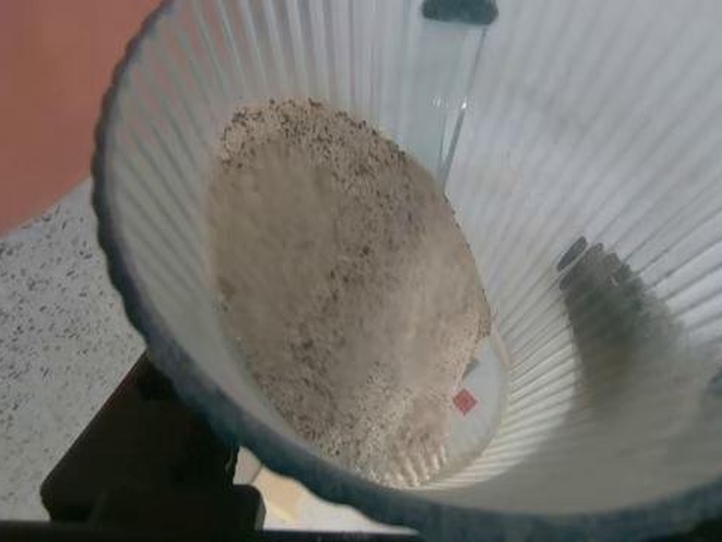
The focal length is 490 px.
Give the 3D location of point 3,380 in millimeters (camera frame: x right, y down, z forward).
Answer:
(-160, 49, 220)

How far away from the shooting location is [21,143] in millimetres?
100

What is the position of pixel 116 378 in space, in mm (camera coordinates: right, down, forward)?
(-154, 68, 310)

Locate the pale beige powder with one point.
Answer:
(348, 286)

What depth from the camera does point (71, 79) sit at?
10.8 centimetres

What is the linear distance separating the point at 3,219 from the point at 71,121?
1.02 inches

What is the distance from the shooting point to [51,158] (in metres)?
0.102

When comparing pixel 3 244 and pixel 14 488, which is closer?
pixel 3 244

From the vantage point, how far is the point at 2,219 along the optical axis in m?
0.094

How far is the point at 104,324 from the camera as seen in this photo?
0.269 metres

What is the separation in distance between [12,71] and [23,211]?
3.1 centimetres

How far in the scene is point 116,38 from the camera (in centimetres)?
11.2

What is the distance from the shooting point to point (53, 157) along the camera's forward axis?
10.2 centimetres

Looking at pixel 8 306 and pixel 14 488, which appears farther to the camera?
pixel 14 488

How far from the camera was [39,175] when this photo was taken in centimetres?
10.0

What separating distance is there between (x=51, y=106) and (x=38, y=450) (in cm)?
24.2
